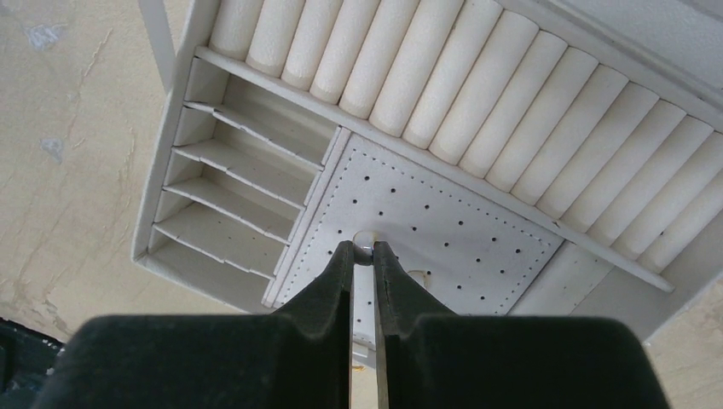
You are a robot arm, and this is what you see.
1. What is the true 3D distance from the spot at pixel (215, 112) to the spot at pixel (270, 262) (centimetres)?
7.6
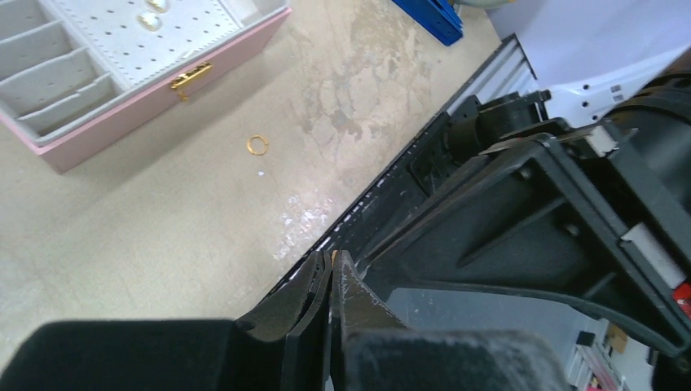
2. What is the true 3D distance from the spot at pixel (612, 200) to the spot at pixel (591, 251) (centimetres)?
2.2
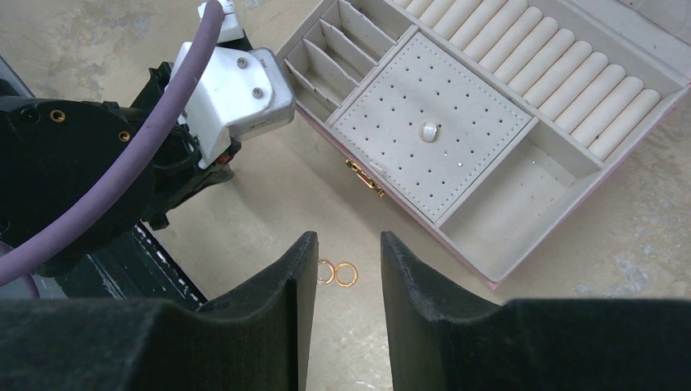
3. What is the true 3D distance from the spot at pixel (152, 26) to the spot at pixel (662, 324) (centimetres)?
48.4
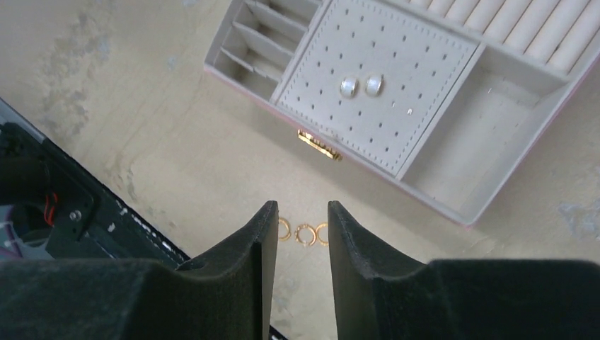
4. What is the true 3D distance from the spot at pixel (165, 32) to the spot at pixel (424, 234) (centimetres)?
35.3
